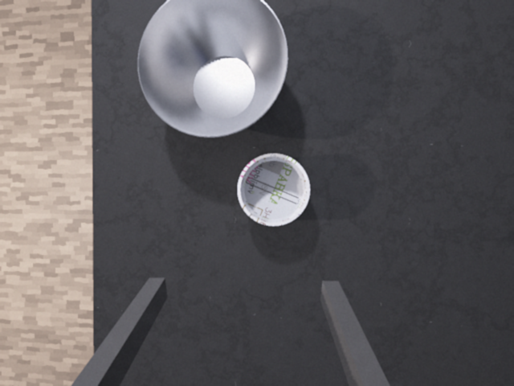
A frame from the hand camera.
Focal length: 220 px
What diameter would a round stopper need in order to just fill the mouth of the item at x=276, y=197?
0.077 metres
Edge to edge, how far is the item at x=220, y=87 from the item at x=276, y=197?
0.034 metres
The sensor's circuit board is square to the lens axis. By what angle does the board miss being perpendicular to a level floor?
85°
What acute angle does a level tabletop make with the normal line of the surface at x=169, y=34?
29°
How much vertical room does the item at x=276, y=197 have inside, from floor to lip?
0.034 metres
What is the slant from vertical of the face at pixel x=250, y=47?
42°
